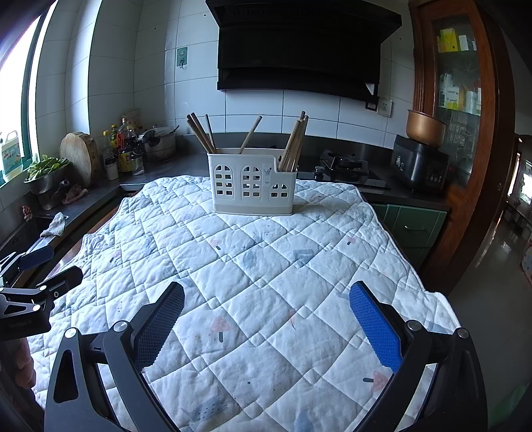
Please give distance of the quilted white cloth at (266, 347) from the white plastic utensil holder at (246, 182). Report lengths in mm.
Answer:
328
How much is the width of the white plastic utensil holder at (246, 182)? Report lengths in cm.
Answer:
18.8
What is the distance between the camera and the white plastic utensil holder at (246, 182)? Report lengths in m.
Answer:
0.434
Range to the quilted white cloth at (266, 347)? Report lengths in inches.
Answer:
8.3
